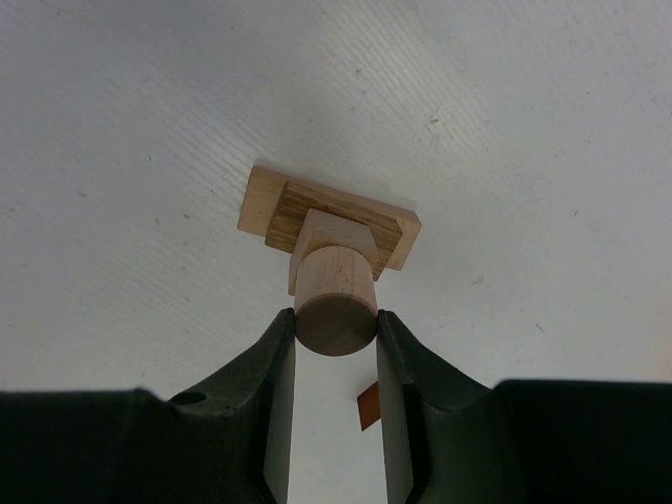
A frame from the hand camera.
Going from the top of the image toward the bottom, which do you get to later: the pale-tan base plank at [259, 206] or the wooden cylinder at [336, 305]?
[A] the pale-tan base plank [B] the wooden cylinder
Answer:
[B]
Moving from the pale-tan base plank at [259, 206] to the darker plank at [385, 227], does the horizontal pixel coordinate increase?
[A] no [B] yes
Answer:
[B]
If a horizontal line sweeps down the photo from its top edge, which would it touch first, the wooden cylinder at [336, 305] or the darker plank at [385, 227]?
[A] the darker plank [B] the wooden cylinder
Answer:
[A]
If the arm was aimed at the pale-tan base plank at [259, 206] but stopped at the darker plank at [385, 227], on which side of its target did it miss, right or left?
[A] right [B] left
Answer:
[A]
